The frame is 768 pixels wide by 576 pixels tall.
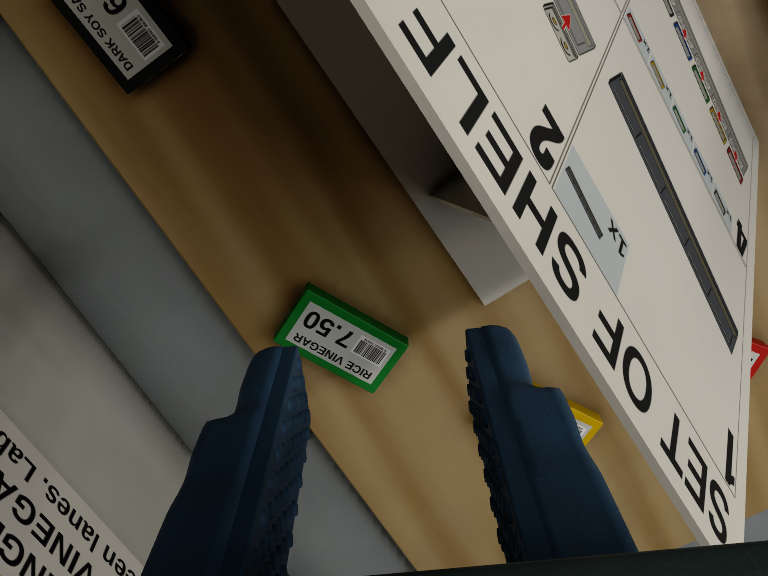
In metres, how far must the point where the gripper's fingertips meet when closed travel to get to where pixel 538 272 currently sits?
0.048

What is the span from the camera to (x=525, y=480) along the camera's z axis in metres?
0.107

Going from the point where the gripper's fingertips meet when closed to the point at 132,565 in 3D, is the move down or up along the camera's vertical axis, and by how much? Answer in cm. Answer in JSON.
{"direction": "down", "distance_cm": 13.8}

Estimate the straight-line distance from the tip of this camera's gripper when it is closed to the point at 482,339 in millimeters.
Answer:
25

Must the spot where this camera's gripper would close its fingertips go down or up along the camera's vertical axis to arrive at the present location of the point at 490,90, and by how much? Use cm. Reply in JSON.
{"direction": "up", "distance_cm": 7.0}

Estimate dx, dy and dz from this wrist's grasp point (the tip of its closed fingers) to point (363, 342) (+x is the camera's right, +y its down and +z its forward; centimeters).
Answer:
(-1.4, 1.6, 31.1)

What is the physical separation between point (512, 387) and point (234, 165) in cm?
33.7

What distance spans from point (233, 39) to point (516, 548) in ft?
1.209

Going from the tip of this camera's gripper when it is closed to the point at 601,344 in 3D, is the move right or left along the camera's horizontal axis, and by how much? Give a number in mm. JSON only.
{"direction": "right", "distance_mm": 59}

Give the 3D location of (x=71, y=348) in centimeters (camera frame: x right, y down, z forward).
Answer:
(-19.9, 3.9, 46.1)

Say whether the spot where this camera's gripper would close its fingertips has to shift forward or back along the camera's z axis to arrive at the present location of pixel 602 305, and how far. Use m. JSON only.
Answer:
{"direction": "forward", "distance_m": 0.042}

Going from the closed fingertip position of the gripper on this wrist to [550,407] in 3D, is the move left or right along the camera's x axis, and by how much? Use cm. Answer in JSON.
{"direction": "right", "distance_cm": 2.8}

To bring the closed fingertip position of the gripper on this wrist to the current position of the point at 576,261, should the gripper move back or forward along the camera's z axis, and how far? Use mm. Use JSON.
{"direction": "forward", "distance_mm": 36}

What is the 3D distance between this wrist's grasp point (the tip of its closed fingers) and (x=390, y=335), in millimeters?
311

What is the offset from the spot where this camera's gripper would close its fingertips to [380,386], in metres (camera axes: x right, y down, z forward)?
(-0.003, 0.049, 0.340)

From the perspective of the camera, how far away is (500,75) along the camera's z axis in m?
0.192

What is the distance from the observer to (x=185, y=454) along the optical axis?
530mm

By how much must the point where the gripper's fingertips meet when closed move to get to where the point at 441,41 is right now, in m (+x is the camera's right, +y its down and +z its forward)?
(0.013, -0.079, 0.010)

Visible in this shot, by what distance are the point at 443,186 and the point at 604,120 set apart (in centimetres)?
19.9

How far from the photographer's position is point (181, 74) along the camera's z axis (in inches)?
16.18
